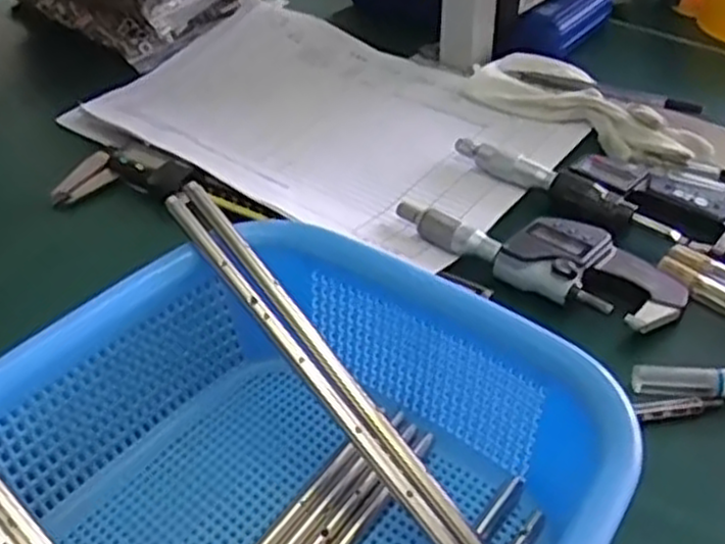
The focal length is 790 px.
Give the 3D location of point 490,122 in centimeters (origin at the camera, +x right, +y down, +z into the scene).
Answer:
(8.9, -10.3, 54.4)

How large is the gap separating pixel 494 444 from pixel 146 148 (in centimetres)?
30.4

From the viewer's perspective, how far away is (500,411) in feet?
1.063

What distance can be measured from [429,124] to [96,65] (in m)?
0.368

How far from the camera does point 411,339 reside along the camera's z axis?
0.341m

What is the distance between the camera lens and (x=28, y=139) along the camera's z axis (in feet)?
2.505

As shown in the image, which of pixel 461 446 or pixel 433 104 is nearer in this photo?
pixel 461 446

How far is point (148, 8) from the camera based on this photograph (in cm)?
59.5

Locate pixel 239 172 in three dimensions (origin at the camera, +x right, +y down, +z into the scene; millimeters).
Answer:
(-77, -62, 497)

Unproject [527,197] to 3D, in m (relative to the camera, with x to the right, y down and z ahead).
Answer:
(0.101, -0.046, 0.481)

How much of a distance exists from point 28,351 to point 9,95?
51.8 cm

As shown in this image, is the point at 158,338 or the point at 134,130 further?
the point at 134,130

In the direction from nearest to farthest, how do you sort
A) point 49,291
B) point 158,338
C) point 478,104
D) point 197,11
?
1. point 158,338
2. point 478,104
3. point 197,11
4. point 49,291

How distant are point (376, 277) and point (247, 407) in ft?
0.254

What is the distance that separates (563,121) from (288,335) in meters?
0.301

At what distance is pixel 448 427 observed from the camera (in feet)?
1.138

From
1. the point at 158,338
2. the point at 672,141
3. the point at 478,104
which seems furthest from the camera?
the point at 478,104

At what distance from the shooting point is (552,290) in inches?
16.00

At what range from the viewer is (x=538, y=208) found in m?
0.477

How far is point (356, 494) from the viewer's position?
322 millimetres

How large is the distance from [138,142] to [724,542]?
40.2cm

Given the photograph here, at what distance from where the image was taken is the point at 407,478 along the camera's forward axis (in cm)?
30.0

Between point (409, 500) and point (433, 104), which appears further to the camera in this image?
point (433, 104)
